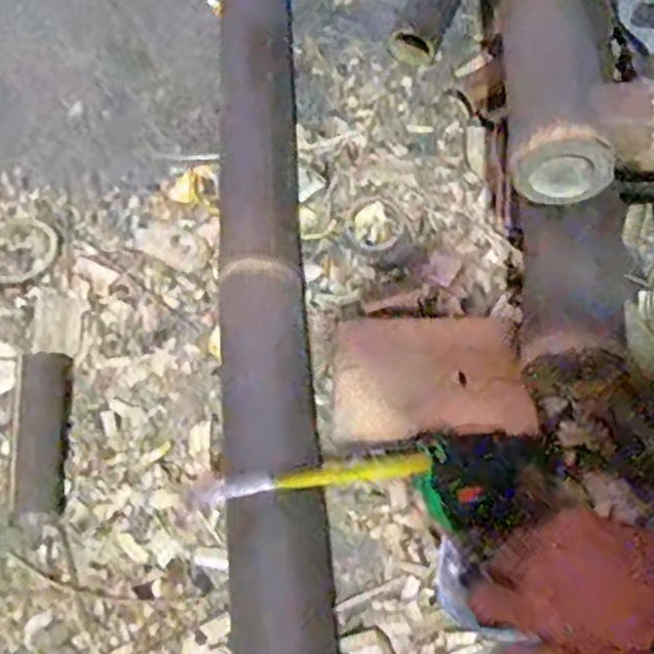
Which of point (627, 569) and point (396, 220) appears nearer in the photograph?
point (627, 569)

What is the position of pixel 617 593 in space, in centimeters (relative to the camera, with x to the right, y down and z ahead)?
(23.5, 21.6, 58.8)

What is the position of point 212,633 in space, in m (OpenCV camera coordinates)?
(-0.089, 0.240, 0.596)

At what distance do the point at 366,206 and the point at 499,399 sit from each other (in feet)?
0.77

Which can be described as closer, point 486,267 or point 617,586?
point 617,586

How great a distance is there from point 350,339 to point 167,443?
18.5 cm

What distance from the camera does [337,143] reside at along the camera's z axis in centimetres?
77.8

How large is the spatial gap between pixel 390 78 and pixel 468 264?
24.4 cm

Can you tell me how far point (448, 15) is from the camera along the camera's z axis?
2.686 ft

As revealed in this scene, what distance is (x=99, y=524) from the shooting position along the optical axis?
638 mm

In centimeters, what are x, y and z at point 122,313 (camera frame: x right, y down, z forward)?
(-19.1, -1.3, 72.3)

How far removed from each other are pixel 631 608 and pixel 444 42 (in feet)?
1.97

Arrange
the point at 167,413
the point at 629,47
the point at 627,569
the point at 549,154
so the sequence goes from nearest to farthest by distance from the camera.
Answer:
the point at 549,154, the point at 627,569, the point at 167,413, the point at 629,47

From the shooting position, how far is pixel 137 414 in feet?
2.24

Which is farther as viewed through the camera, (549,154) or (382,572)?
(382,572)

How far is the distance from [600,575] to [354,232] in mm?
377

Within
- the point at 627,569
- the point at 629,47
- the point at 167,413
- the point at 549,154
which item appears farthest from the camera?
the point at 629,47

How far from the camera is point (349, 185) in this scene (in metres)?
0.74

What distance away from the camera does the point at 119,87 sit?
835 millimetres

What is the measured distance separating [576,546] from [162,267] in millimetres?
456

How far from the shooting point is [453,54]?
820 mm

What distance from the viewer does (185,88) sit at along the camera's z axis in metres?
0.83

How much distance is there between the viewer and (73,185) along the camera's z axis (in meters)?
0.79
